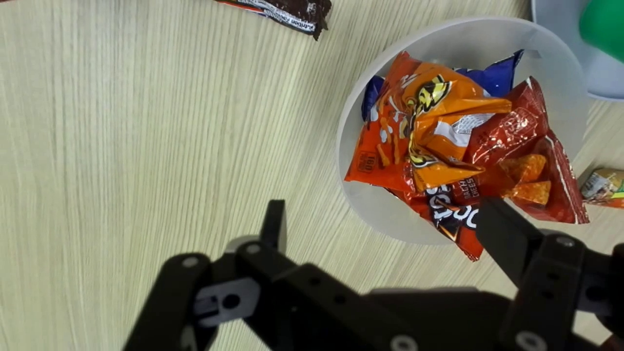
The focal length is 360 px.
**From where the camera stands, is the surface at x=446, y=131 or the surface at x=313, y=220 closer?**
The surface at x=446, y=131.

**Say whether the red snack bag seen at x=516, y=131 is located less than 400 mm from the camera that shot this. Return a boolean.**
True

**The orange snack bag seen at x=438, y=117 is it farther from camera than the surface at x=120, y=241? Return a boolean.**
False

**Depth to the surface at x=326, y=290, please.**
89 mm.

**Depth to the surface at x=600, y=199, please.**
406 mm.

